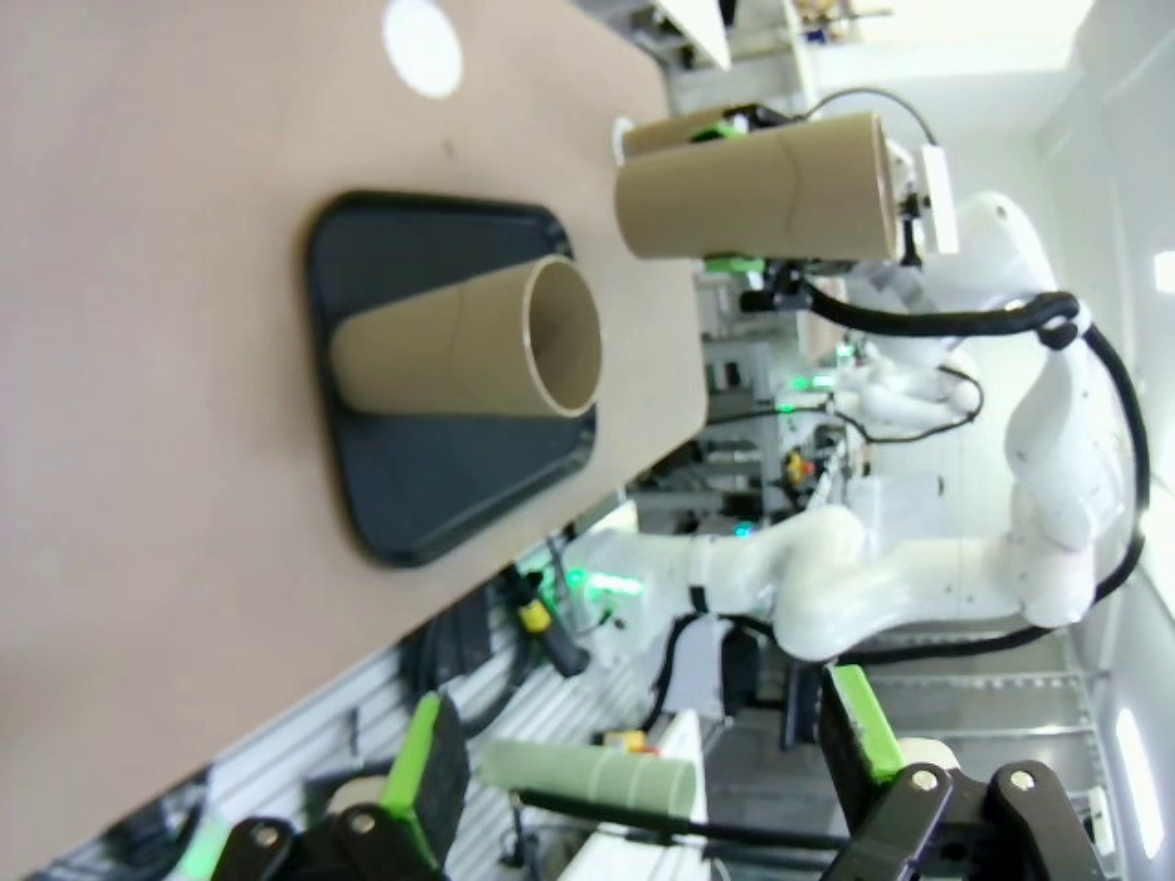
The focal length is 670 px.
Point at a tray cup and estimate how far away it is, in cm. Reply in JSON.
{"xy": [459, 340], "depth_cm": 33.7}
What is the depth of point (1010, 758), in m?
3.025
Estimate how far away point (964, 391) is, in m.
1.888
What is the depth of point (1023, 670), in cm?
362.1
